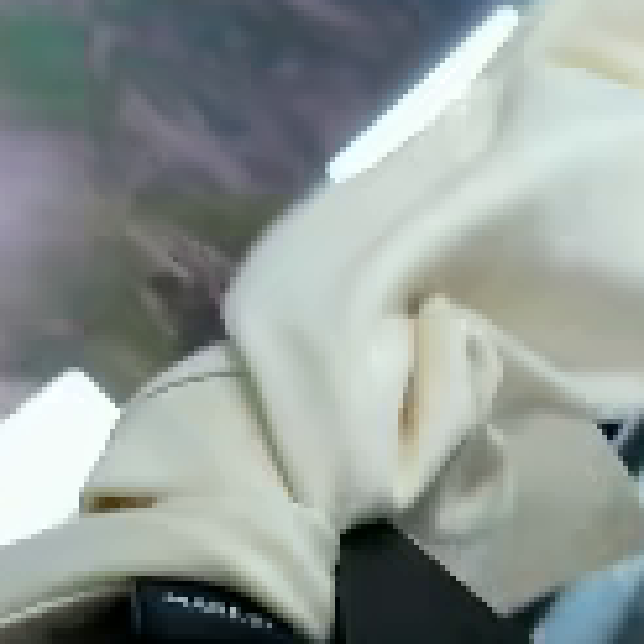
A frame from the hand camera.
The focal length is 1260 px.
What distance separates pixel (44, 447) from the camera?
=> 0.661 m.
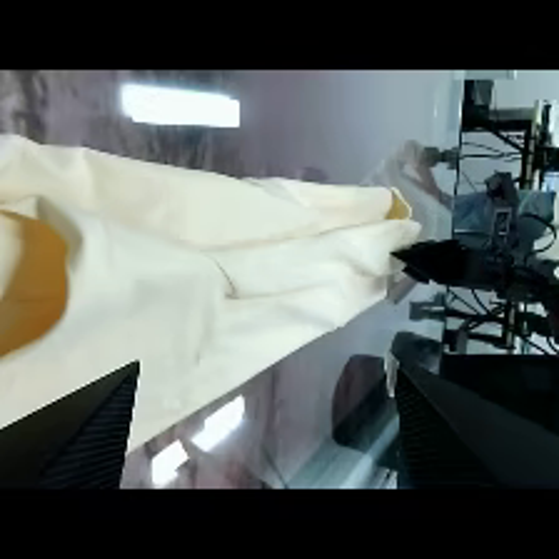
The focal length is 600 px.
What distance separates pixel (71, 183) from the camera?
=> 0.321 m.
